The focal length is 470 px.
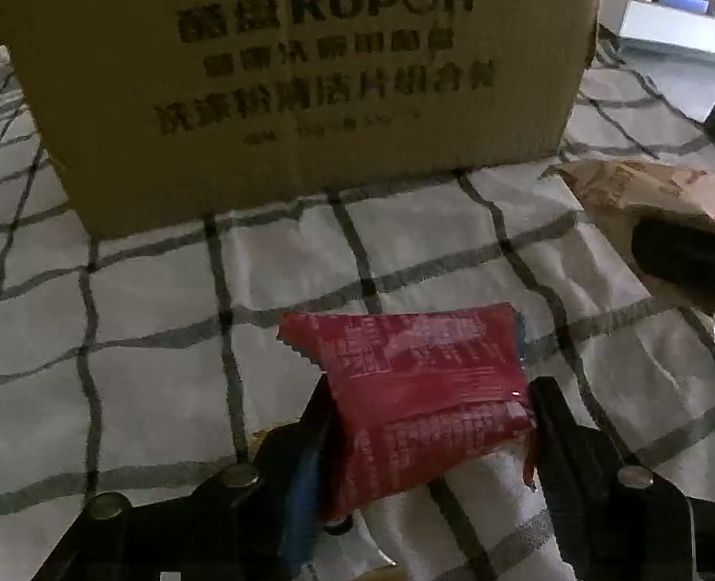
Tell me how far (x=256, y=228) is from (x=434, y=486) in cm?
12.3

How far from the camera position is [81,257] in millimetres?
191

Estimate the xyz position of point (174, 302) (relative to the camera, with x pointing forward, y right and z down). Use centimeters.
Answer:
(17.3, -7.1, 0.5)

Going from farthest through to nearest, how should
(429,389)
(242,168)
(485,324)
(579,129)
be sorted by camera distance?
1. (579,129)
2. (242,168)
3. (485,324)
4. (429,389)

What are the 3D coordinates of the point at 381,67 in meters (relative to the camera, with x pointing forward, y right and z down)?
(0.158, 0.007, -0.081)

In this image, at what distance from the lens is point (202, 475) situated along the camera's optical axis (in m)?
0.132

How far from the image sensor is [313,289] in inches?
6.81

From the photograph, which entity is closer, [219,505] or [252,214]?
[219,505]

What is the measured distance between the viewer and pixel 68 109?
0.140 m

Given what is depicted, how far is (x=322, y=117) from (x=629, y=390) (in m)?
0.149

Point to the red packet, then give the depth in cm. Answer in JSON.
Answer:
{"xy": [420, 392], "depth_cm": 9.3}

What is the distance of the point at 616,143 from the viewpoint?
0.227 m

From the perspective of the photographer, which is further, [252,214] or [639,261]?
[252,214]

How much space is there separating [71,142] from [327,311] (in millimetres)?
119

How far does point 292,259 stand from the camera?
0.600 ft

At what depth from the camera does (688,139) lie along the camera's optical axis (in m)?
0.227

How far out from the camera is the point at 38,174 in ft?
0.778

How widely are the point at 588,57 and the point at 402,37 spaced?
0.085 metres
